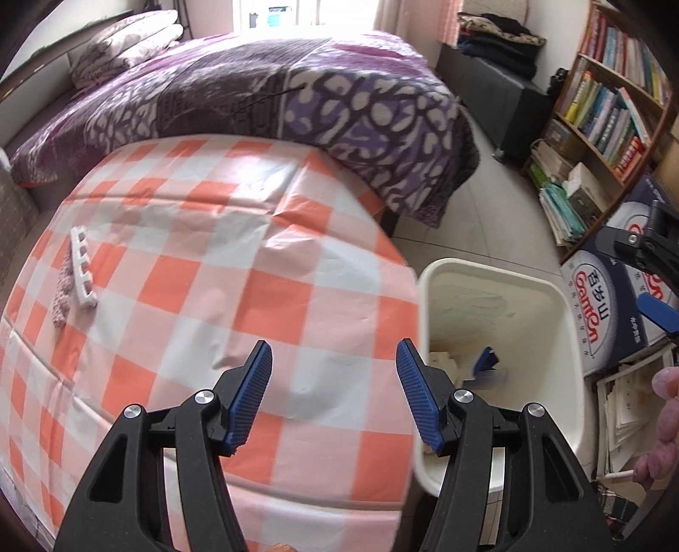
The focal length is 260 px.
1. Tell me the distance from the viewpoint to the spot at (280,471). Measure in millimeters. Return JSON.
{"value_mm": 145}
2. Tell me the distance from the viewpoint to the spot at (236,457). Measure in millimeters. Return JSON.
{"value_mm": 147}
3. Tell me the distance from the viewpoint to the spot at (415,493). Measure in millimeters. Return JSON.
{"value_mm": 144}
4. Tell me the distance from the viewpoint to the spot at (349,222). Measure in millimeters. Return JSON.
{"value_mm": 281}
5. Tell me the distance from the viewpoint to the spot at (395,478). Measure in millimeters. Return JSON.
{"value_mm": 143}
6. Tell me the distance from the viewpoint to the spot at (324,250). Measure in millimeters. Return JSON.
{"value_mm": 241}
